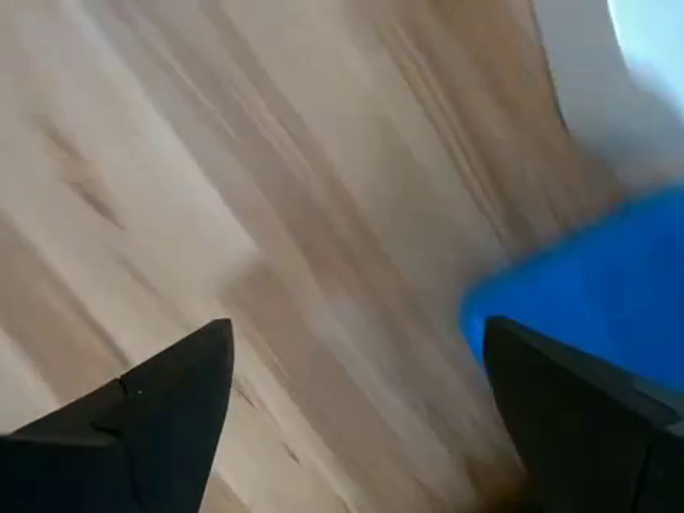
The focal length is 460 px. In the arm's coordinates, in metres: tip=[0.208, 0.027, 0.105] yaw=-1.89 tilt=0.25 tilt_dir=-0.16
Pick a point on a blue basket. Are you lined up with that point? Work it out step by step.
Blue basket: at (623, 314)
Where the gripper would land: (351, 266)
Offset right in the image ≈ 0.138 m
Offset up in the image ≈ -0.024 m
Image right, in the arm's axes = (cos(yaw), sin(yaw)) = (cos(-1.89), sin(-1.89)) = (-0.314, -0.949)
Image up, in the arm's axes = (-sin(yaw), cos(yaw)) = (0.949, -0.314)
Move = offset right × image right + offset up × image up = 0.138 × (-0.314, -0.949) + (-0.024) × (0.949, -0.314) = (-0.066, -0.123) m
Target = tip + move = (0.208, 0.027) + (-0.066, -0.123) = (0.142, -0.096) m
Distance to move = √((-0.066)² + (-0.123)²) = 0.140 m
Lined up (within 0.02 m)? 0.140 ≥ 0.02, so no
